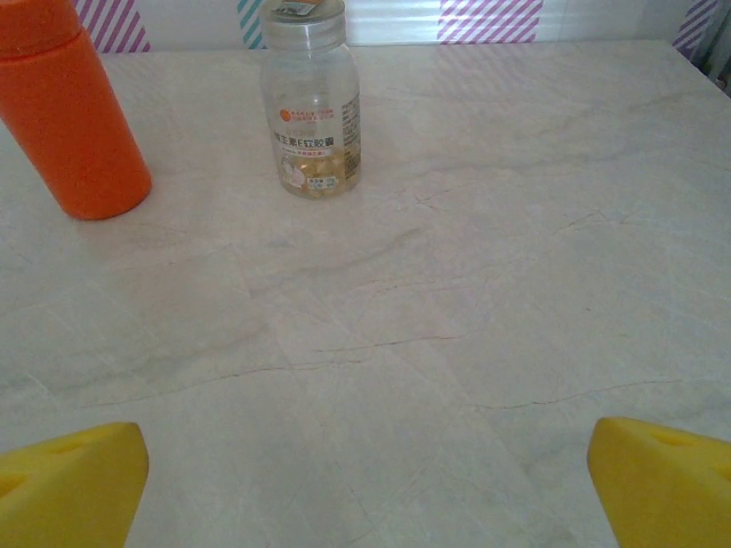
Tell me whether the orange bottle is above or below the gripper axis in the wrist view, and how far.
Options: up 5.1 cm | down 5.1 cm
up 5.1 cm
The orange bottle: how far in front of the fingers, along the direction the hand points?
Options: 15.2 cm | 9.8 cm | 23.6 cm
15.2 cm
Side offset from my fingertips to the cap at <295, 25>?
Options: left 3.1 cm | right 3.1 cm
left 3.1 cm
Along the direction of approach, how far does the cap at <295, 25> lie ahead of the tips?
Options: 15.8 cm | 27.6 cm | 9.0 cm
15.8 cm
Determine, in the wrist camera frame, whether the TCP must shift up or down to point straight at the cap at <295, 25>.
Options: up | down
up
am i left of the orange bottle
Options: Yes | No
No
